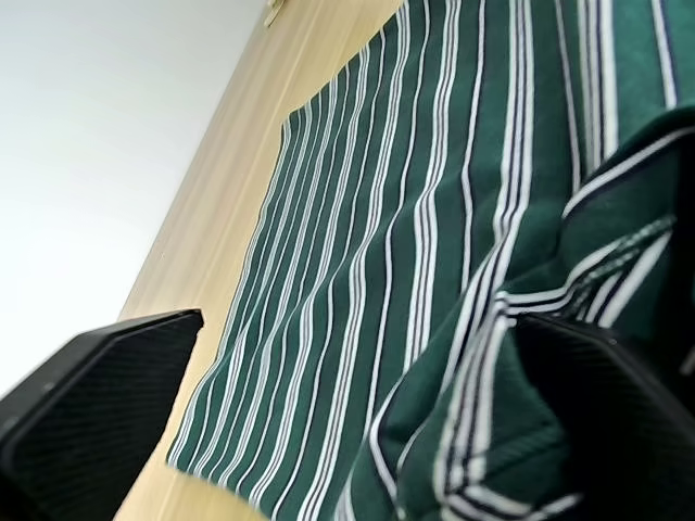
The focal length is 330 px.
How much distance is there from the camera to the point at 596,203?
0.078 metres

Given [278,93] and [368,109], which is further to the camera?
[278,93]

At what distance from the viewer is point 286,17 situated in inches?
19.61

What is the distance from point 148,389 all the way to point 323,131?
0.753 feet

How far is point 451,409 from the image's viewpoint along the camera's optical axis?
0.265 feet

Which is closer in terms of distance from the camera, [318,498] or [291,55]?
[318,498]

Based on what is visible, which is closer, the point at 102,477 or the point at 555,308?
the point at 102,477

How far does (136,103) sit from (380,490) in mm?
756

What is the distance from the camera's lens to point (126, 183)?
60.7cm

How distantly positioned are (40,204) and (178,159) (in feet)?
0.776

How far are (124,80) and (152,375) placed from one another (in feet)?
2.429

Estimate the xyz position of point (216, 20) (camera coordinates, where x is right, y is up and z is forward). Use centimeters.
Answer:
(-28.0, 53.8, 67.7)

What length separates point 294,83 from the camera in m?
0.350

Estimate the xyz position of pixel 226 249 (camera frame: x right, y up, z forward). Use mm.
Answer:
(-123, 31, 319)

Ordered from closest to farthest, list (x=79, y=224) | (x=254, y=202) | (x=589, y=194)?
1. (x=589, y=194)
2. (x=254, y=202)
3. (x=79, y=224)

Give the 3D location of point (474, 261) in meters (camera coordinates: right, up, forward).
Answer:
(0.041, 0.007, 0.111)

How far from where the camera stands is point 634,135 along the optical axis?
74mm

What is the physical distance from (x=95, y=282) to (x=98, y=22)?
1.478 feet

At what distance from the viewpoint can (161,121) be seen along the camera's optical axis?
2.075ft

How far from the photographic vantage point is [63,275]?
22.07 inches

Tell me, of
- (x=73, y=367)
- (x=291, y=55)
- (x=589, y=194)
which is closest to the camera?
(x=73, y=367)

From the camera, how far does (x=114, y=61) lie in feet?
1.892

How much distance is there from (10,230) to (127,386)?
2.221 feet
